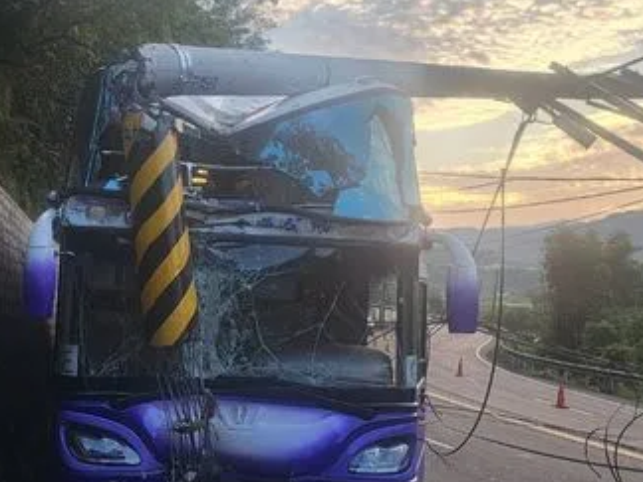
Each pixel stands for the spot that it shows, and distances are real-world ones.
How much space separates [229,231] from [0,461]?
255 cm

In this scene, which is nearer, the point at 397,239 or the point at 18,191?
the point at 397,239

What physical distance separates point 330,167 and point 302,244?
1.09 m

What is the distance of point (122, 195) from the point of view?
5.40m

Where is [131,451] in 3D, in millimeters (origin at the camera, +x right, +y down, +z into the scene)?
(-1223, 1362, 5118)

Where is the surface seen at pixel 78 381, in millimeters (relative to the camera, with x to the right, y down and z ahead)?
(-1600, 931, 5183)

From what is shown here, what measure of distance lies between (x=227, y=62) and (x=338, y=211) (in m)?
1.96

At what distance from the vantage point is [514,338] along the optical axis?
4311cm

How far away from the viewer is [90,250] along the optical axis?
535 centimetres

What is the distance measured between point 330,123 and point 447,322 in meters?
1.79

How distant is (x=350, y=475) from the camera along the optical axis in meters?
5.54

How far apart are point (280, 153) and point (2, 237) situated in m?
7.14

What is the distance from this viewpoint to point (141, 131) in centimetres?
536

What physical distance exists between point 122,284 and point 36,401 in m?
3.99

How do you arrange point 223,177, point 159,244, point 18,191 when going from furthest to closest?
point 18,191
point 223,177
point 159,244

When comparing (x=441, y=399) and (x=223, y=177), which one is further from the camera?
(x=441, y=399)

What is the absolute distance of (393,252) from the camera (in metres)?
5.87

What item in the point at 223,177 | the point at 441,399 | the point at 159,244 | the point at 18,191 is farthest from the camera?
the point at 441,399

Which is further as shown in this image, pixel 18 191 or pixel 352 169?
pixel 18 191

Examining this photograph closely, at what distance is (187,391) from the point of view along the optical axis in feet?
17.3

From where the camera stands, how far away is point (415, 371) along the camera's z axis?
19.6 ft

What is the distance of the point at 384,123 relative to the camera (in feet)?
22.0

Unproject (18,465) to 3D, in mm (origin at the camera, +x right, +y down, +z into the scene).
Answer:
(-2537, 1890, 6533)
